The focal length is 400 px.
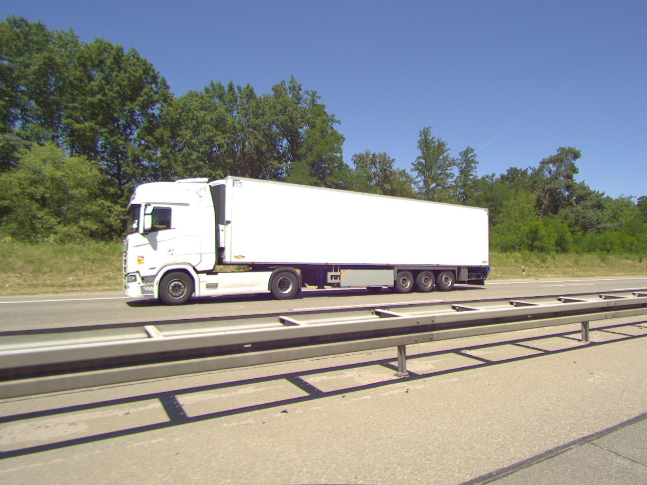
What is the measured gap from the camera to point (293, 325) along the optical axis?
4021 mm

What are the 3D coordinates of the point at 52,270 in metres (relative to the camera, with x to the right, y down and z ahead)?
(-13.41, 1.31, 20.04)

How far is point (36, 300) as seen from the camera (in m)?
14.0

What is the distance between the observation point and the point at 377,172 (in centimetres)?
6937

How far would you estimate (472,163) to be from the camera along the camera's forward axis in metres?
54.9

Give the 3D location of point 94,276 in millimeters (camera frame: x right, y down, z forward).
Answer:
(-11580, 1634, 20383)

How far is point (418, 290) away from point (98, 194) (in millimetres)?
27358

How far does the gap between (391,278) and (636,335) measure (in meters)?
10.6

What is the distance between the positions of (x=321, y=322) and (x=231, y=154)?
1411 inches

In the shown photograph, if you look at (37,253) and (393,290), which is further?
(37,253)

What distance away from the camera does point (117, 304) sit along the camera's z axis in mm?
12230

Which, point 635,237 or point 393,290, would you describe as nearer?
point 393,290

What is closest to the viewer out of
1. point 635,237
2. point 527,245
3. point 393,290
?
point 393,290

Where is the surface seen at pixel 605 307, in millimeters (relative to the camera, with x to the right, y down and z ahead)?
(4569, 1014, 6326)

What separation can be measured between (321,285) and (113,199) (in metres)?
26.0

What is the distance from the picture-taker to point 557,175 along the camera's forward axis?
5895 centimetres

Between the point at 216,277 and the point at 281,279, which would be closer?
the point at 216,277

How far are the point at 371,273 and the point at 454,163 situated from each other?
1531 inches

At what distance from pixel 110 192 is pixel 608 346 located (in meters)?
36.2

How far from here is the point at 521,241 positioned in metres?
45.9

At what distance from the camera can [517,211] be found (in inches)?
2334

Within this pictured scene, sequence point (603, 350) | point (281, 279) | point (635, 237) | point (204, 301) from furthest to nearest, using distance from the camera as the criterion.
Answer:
point (635, 237) > point (281, 279) > point (204, 301) > point (603, 350)

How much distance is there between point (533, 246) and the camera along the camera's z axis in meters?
44.7
